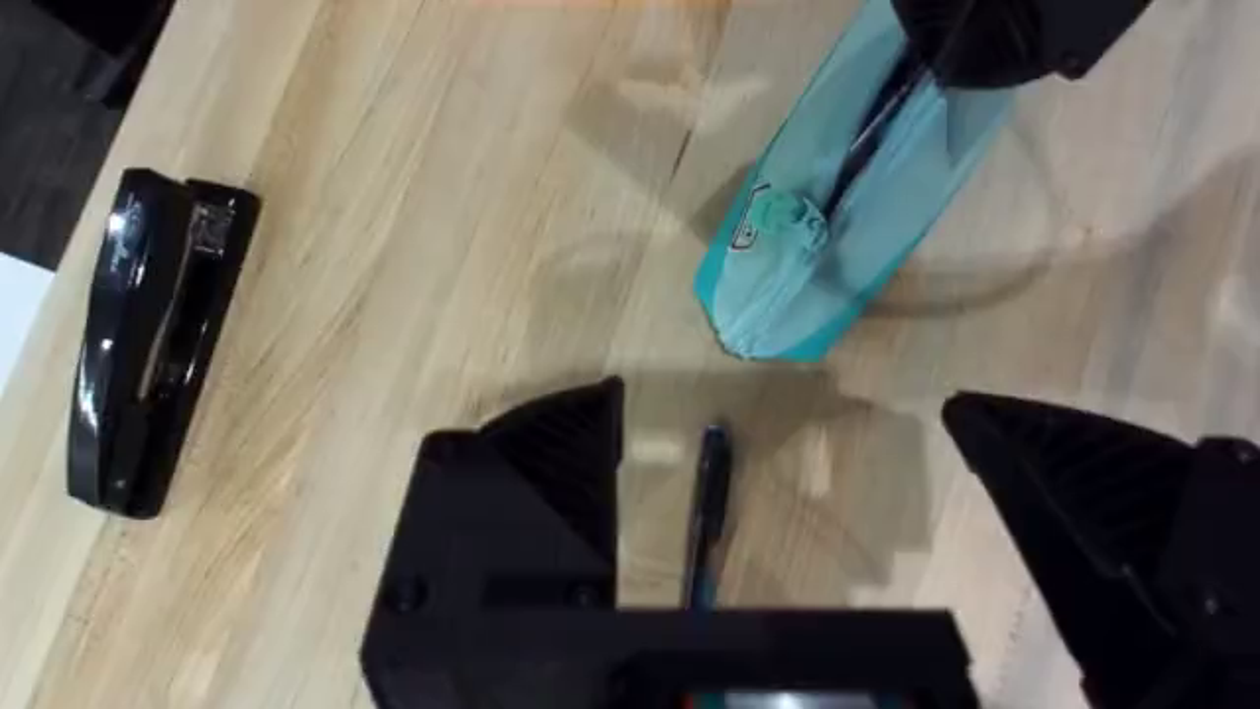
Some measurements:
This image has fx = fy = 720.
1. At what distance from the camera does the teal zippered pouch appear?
Roughly 301 millimeters
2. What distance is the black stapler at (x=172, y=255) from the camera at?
Roughly 357 millimeters
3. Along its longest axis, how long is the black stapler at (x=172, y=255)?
Roughly 169 millimeters
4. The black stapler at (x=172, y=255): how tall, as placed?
Roughly 62 millimeters
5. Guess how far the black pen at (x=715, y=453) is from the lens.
Roughly 359 millimeters
